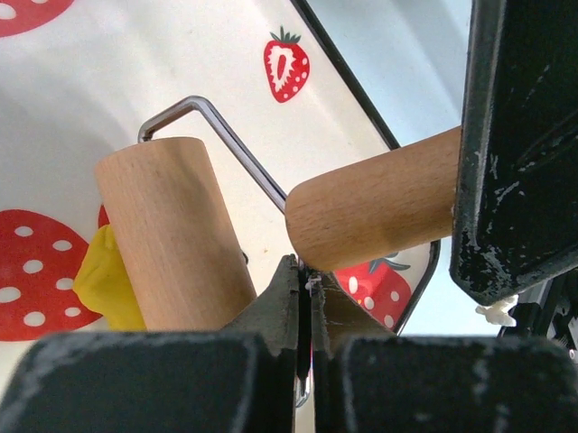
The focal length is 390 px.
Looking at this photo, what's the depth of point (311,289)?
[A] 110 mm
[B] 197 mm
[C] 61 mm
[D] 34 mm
[A] 110 mm
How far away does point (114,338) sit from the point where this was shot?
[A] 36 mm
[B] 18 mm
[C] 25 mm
[A] 36 mm
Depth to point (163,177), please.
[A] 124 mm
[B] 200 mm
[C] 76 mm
[A] 124 mm
